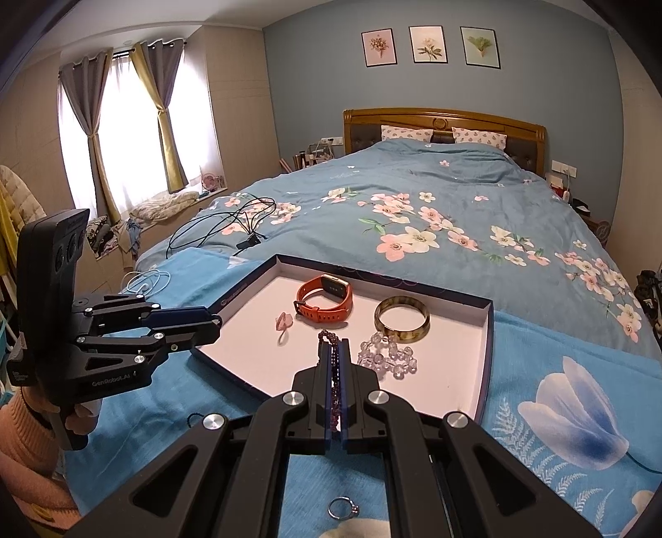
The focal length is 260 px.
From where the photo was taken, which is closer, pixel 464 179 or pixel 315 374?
pixel 315 374

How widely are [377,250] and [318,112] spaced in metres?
2.399

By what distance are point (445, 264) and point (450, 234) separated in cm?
16.1

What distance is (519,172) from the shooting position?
1.224 metres

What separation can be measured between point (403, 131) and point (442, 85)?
0.589 meters

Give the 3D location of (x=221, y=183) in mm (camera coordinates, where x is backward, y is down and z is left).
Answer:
(-2275, -1053, 1129)

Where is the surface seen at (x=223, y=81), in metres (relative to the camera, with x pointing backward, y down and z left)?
(-1.718, -2.024, 1.078)

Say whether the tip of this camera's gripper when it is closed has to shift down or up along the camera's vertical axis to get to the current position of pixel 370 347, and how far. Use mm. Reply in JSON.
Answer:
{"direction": "down", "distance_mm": 25}

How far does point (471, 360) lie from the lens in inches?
8.54

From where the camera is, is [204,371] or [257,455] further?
[204,371]

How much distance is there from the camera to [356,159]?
1540 millimetres

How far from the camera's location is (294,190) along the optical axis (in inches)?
43.85

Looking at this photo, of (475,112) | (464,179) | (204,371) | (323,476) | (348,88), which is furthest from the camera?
(348,88)

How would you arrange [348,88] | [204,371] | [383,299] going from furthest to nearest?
[348,88] > [383,299] > [204,371]

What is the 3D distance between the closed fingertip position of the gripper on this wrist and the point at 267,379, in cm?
13.0

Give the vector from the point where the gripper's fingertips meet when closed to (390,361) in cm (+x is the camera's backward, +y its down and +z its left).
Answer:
(-10.2, 3.5, -5.4)

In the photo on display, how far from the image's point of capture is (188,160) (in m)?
2.090

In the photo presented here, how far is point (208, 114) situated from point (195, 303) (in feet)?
8.030

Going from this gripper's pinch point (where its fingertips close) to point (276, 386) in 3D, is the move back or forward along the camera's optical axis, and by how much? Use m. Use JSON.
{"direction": "forward", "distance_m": 0.093}

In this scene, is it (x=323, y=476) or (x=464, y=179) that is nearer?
(x=323, y=476)

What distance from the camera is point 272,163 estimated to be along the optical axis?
2660 mm

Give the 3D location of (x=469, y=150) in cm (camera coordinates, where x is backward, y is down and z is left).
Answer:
(-139.9, -94.8, -95.4)

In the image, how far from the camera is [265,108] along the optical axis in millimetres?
2275

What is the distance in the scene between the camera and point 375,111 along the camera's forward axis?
1847 millimetres

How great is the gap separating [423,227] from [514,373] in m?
0.468

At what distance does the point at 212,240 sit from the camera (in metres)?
0.773

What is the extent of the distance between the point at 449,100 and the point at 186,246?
84.58 inches
